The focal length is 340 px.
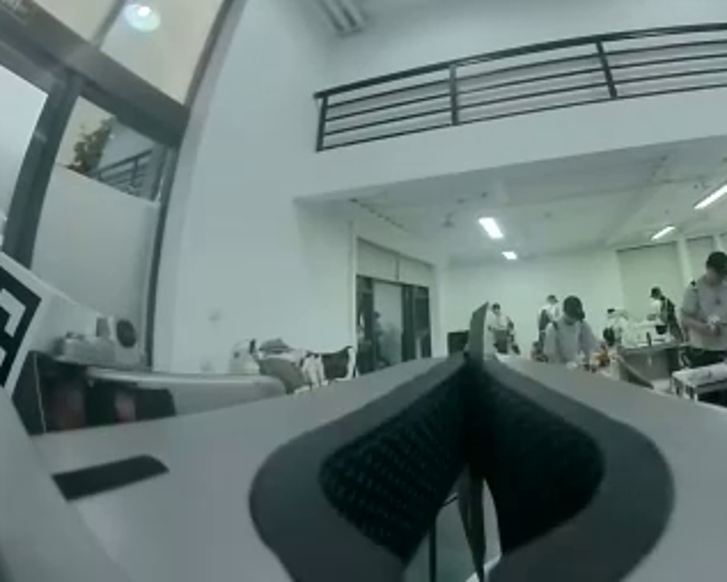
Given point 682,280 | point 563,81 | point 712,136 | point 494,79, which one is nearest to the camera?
point 712,136

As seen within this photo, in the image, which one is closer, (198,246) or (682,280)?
(198,246)

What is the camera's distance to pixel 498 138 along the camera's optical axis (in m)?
2.785

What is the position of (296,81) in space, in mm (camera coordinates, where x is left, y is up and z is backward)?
(919, 2411, -3741)

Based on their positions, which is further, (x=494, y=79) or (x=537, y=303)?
(x=537, y=303)

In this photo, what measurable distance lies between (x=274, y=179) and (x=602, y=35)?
3.873 m

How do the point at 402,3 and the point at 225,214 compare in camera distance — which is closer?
the point at 225,214

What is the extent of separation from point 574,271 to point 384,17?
19.183 ft

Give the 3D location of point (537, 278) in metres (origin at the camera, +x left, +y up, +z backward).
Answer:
(-3.459, 0.125, -6.501)

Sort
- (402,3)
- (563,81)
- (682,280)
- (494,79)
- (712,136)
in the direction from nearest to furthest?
(712,136) < (563,81) < (494,79) < (402,3) < (682,280)

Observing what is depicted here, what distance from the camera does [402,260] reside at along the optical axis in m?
6.834

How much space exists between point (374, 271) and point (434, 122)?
303.5cm

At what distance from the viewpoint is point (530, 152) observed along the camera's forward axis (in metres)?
2.634

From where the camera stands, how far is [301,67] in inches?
148.97

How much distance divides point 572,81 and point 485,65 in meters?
0.999

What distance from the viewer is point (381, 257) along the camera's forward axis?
6.162 meters

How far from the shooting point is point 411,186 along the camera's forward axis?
334.9 cm

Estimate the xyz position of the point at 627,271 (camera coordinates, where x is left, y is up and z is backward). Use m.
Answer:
(-5.326, 0.112, -5.895)

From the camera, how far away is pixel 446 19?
3.412 meters

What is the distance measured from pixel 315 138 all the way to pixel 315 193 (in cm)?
91.2

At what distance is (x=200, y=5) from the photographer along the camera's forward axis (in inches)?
115.51

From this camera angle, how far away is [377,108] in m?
3.637

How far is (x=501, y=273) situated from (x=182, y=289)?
5874mm
